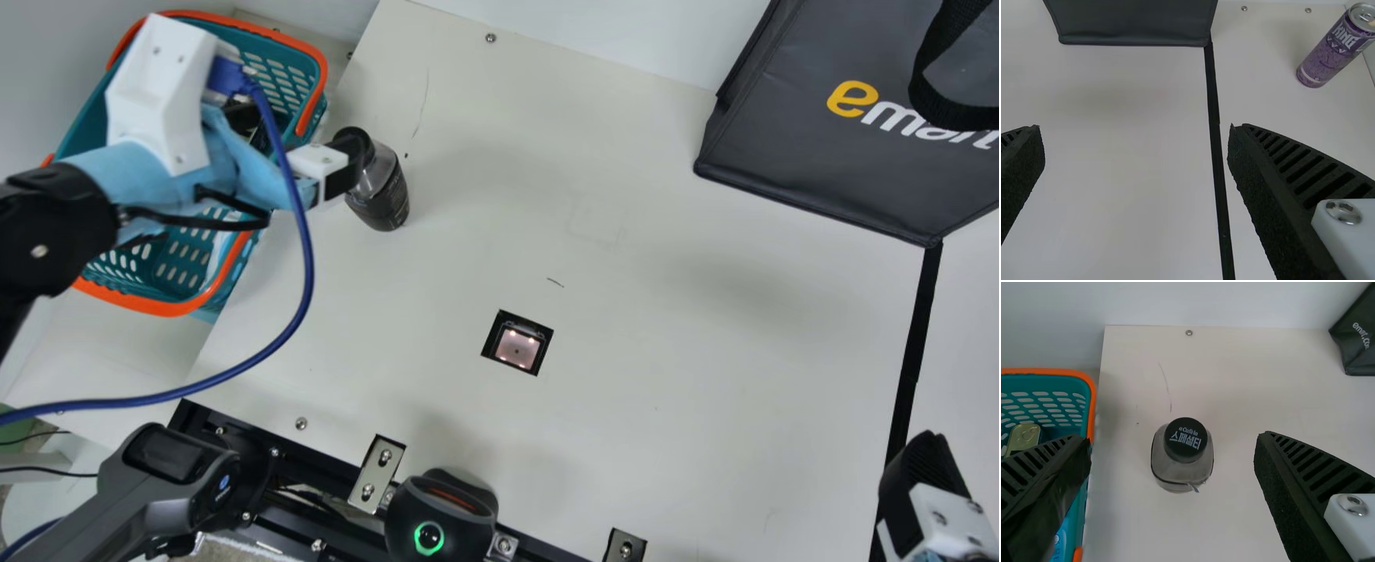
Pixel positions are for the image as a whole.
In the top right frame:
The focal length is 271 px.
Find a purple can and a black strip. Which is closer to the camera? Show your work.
Purple can: pixel (1337, 47), depth: about 40.4 cm
Black strip: pixel (1215, 136), depth: about 46.0 cm
Depths: 40.4 < 46.0
Closer to the camera: purple can
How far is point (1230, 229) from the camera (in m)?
0.40
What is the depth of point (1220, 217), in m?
0.41
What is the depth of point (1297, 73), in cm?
51.1
